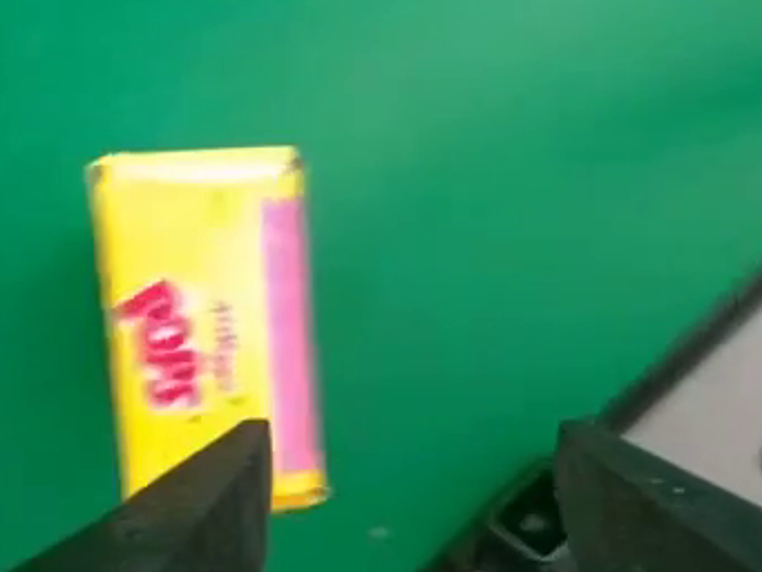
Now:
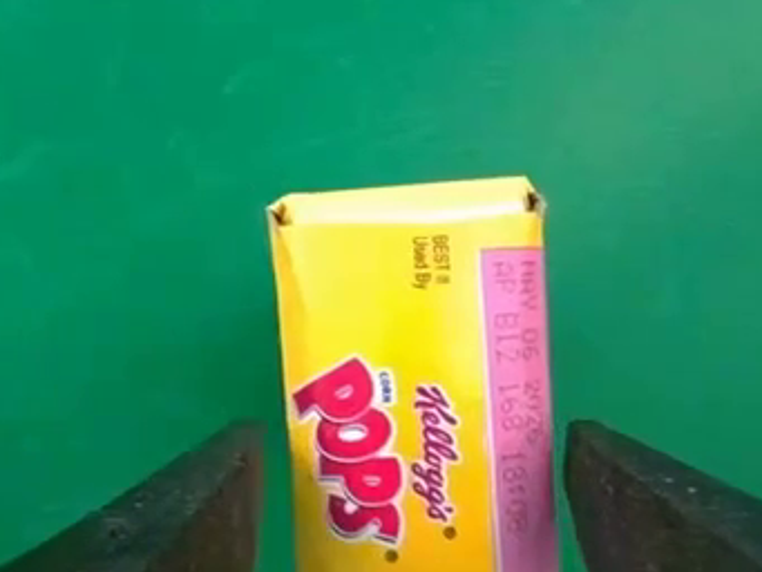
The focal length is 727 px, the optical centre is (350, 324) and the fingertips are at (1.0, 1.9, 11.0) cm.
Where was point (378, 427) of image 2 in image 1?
[181, 328]
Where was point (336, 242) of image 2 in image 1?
[146, 194]
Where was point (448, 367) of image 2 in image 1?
[233, 285]
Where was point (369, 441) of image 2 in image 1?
[175, 339]
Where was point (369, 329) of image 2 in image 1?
[174, 258]
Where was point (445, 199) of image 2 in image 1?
[230, 162]
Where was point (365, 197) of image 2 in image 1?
[167, 159]
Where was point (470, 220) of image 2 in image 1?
[249, 178]
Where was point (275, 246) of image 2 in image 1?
[95, 195]
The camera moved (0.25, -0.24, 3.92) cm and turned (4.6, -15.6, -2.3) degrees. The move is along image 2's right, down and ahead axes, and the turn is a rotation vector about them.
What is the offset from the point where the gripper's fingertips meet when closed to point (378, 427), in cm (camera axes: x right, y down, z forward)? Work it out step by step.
In image 1: (181, 328)
Lens distortion: small
Without the rotation = (181, 328) rotated by (-4.6, 15.6, 2.3) degrees = (381, 383)
Parallax in y = 383 - 427 = -44 px
Pixels from centre = 383 - 324 = 59 px
Depth = (focal length * move down - pixels from centre * move ahead) / parallax = (727 * (-0.24) - 59 * 3.92) / (-44) = (-174.48 - 231.28) / (-44) = -405.76 / (-44) = 9.2 cm
Right of the camera = (x - centre x) * depth / focal length = (378 - 350) * 9.2 / 727 = 0.4 cm
Down from the camera = (y - centre y) * depth / focal length = (427 - 324) * 9.2 / 727 = 1.3 cm
From the fingertips = (right, down, depth) - fingertips = (0.4, 1.3, 9.2) - (1.0, 1.9, 11.0) = (-0.6, -0.6, -1.8) cm
Between the fingers? maybe
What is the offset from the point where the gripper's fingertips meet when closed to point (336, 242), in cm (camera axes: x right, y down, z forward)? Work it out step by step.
In image 1: (146, 194)
Lens distortion: small, but the parallax is too slight for a reliable depth
Depth ~ 10.1 cm
Right of the camera = (x - centre x) * depth / focal length = (336 - 350) * 10.1 / 727 = -0.2 cm
Down from the camera = (y - centre y) * depth / focal length = (242 - 324) * 10.1 / 727 = -1.1 cm
From the fingertips = (right, down, depth) - fingertips = (-0.2, -1.1, 10.1) - (1.0, 1.9, 11.0) = (-1.2, -3.0, -0.9) cm
Between the fingers? no
